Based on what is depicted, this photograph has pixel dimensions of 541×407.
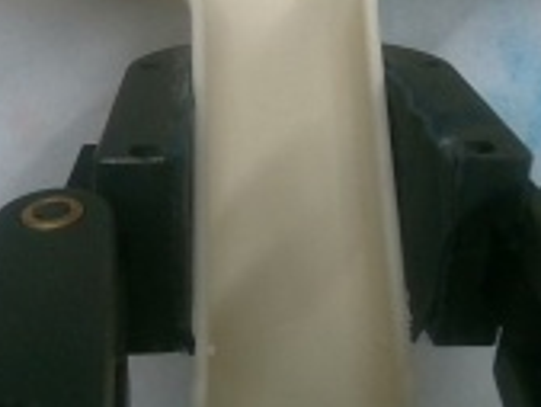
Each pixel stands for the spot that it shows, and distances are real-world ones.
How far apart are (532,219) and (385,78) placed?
31mm

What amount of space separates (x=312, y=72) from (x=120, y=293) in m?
0.049

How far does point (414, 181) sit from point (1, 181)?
0.068m

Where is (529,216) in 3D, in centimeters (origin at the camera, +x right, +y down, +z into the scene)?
(2.7, 0.1, 7.4)

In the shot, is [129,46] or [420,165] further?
[129,46]

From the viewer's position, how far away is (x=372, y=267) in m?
0.098

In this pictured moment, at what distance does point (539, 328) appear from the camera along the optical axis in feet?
0.236

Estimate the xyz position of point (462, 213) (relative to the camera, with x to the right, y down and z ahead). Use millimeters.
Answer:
(21, 1, 76)

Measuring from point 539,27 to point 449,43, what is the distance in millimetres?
15

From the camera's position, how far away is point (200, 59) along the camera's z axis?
0.298 ft

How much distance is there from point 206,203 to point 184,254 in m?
0.020

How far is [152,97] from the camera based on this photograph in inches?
3.37

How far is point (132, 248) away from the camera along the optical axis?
76 millimetres

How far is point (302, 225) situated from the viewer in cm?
9.9

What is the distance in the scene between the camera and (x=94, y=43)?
115mm

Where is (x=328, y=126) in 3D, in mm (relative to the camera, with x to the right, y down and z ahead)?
(8, -11, 101)

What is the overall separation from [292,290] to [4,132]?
56 millimetres

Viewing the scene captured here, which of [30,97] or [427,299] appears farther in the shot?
[30,97]

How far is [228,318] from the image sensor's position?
0.317ft

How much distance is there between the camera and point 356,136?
0.331 ft

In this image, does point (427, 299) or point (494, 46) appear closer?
point (427, 299)
